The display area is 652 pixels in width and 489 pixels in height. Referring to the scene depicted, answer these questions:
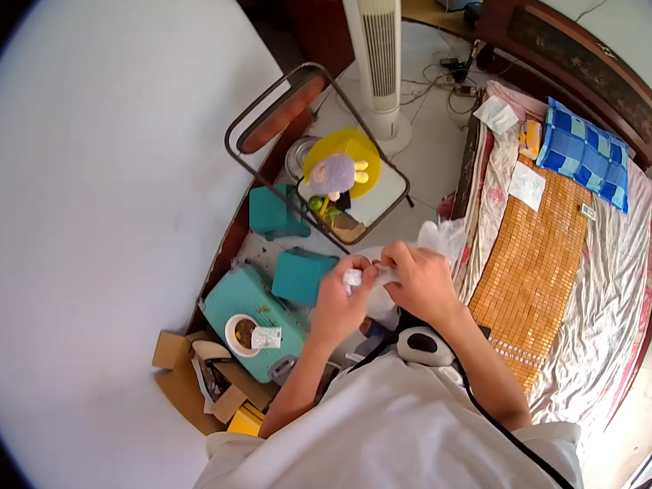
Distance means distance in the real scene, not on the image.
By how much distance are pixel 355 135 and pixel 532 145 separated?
2.572ft

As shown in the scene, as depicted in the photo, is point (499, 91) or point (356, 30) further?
point (499, 91)

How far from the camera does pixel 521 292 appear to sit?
814 millimetres

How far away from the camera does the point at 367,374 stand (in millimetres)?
417

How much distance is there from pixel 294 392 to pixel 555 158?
50.40 inches

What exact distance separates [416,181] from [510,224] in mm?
621

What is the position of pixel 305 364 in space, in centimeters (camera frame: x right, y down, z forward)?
(-3.0, 15.7, 31.7)

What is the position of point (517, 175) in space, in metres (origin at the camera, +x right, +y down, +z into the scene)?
(0.806, -0.298, 0.855)

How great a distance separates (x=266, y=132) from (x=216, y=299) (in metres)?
0.950

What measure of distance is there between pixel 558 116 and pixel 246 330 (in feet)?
6.140

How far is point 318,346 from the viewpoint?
12.50 inches

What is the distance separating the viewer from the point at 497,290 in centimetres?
84.0

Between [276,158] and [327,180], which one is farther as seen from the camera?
[276,158]

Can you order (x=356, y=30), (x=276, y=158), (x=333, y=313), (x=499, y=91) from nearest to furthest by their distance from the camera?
(x=333, y=313) → (x=356, y=30) → (x=499, y=91) → (x=276, y=158)

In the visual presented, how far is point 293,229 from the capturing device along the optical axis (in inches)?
54.28

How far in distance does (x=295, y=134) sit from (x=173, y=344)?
4.895 feet

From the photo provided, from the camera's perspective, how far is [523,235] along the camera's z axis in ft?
2.726

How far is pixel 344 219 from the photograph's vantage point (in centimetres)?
101.3

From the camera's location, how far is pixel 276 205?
1.272 meters

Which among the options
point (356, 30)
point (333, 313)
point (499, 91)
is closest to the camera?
point (333, 313)

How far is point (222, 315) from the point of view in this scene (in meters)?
1.274

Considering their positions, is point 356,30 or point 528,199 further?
point 528,199

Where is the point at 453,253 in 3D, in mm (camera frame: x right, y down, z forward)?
(250, 17, 471)
